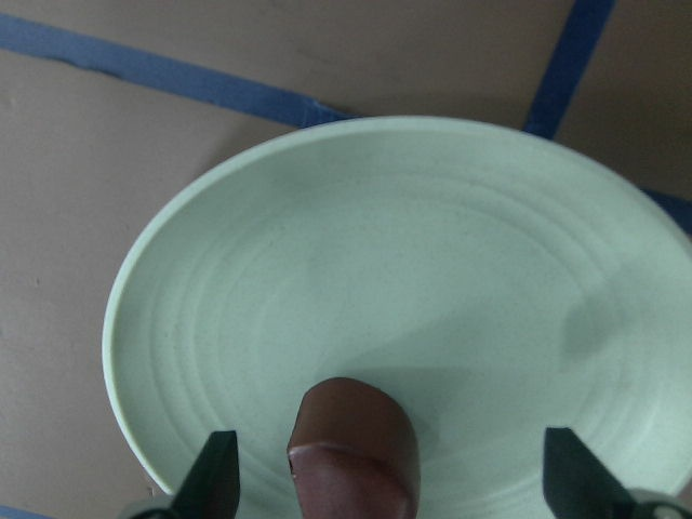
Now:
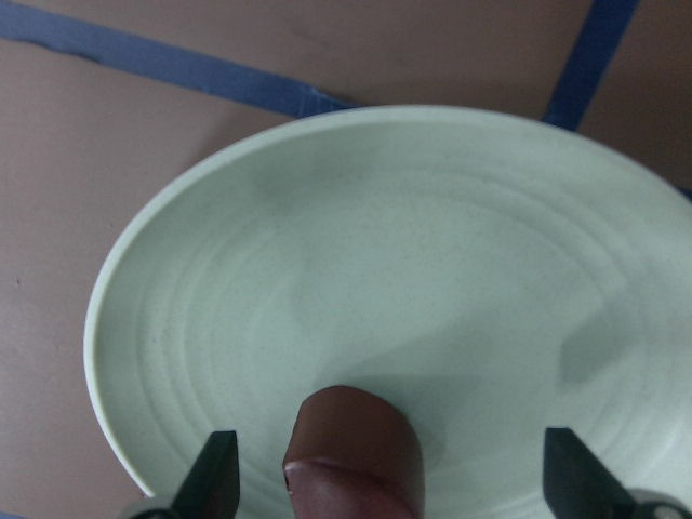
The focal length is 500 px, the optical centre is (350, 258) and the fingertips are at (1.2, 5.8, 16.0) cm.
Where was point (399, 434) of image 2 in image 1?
[396, 423]
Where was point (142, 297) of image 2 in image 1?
[156, 294]
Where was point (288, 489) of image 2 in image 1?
[291, 474]
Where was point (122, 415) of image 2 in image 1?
[136, 407]
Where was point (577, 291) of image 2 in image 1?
[559, 286]
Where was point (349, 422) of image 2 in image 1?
[349, 410]
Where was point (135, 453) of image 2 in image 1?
[147, 443]
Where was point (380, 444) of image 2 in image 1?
[378, 430]
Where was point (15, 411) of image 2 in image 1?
[30, 407]
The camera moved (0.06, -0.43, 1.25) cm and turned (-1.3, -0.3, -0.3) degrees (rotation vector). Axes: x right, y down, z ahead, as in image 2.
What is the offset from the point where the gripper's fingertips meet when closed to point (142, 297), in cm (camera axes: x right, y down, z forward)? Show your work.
In image 1: (156, 294)
Lens distortion: small
Without the rotation = (156, 294) rotated by (1.3, 0.3, 0.3) degrees = (159, 282)
Shift in x = 159 - 142 = 17 px
Pixels from centre = 159 - 350 = -191 px
Depth = (focal length × move right - pixels from centre × move ahead) / shift = (500 × 0.06 - (-191) × 1.25) / 17 = (30 - (-238.75)) / 17 = 268.75 / 17 = 15.8 cm
Right of the camera = (x - centre x) × depth / focal length = (142 - 350) × 15.8 / 500 = -6.6 cm
Down from the camera = (y - centre y) × depth / focal length = (297 - 258) × 15.8 / 500 = 1.2 cm
From the fingertips = (right, down, depth) - fingertips = (-6.6, 1.2, 15.8) - (1.2, 5.8, 16.0) = (-7.8, -4.6, -0.2) cm
Is that point where the fingertips would close? no
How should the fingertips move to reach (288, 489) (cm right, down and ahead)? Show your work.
In image 1: (291, 474)
Lens distortion: small
Without the rotation = (291, 474) rotated by (1.3, 0.3, 0.3) degrees = (293, 460)
Shift in y = 460 - 489 = -29 px
Pixels from centre = 460 - 258 = 202 px
Depth = (focal length × move down - pixels from centre × move ahead) / shift = (500 × (-0.43) - 202 × 1.25) / (-29) = (-215 - 252.5) / (-29) = -467.5 / (-29) = 16.1 cm
Right of the camera = (x - centre x) × depth / focal length = (288 - 350) × 16.1 / 500 = -2.0 cm
Down from the camera = (y - centre y) × depth / focal length = (489 - 258) × 16.1 / 500 = 7.4 cm
From the fingertips = (right, down, depth) - fingertips = (-2.0, 7.4, 16.1) - (1.2, 5.8, 16.0) = (-3.2, 1.6, 0.1) cm
Is that point where the fingertips would close? maybe
